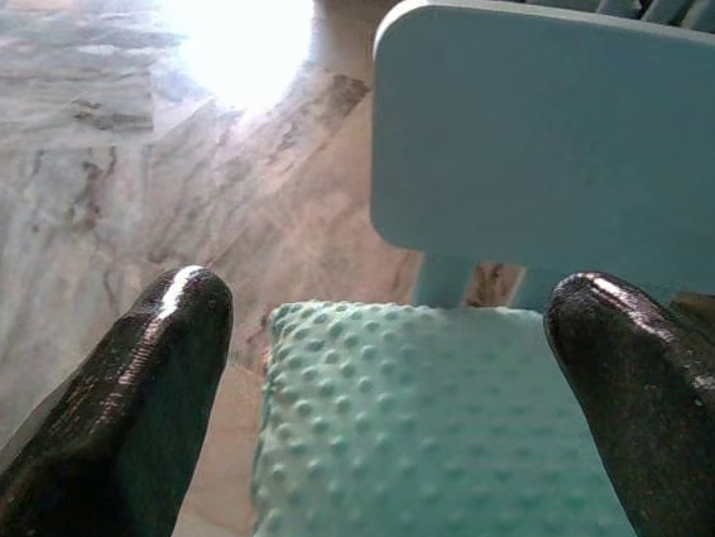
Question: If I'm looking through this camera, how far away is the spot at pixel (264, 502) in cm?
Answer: 33.3 cm

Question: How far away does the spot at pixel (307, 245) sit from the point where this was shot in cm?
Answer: 103.4 cm

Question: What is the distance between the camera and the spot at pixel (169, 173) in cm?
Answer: 110.8 cm

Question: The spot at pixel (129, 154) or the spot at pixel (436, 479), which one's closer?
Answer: the spot at pixel (436, 479)

